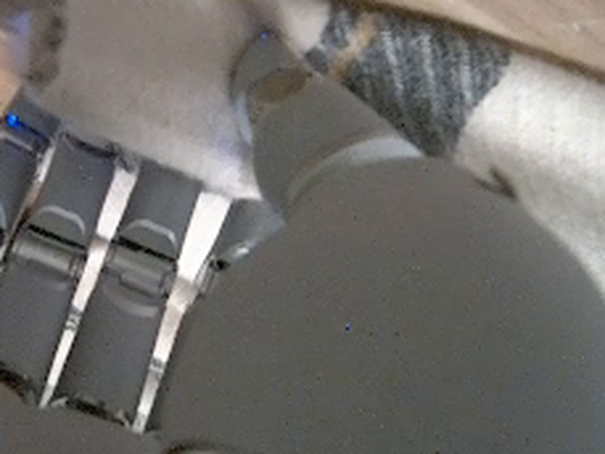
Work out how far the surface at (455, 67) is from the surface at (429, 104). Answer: 0.9cm
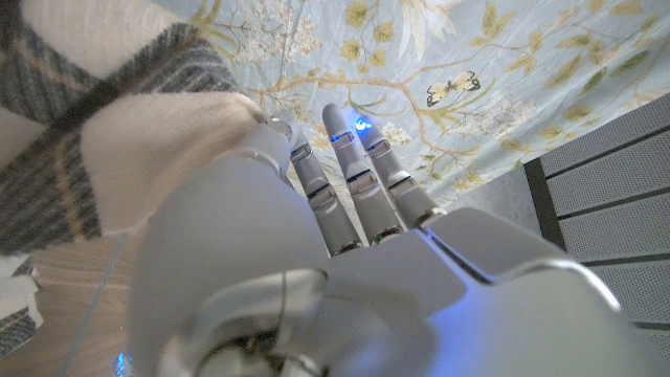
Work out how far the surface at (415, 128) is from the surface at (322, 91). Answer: 20.7cm
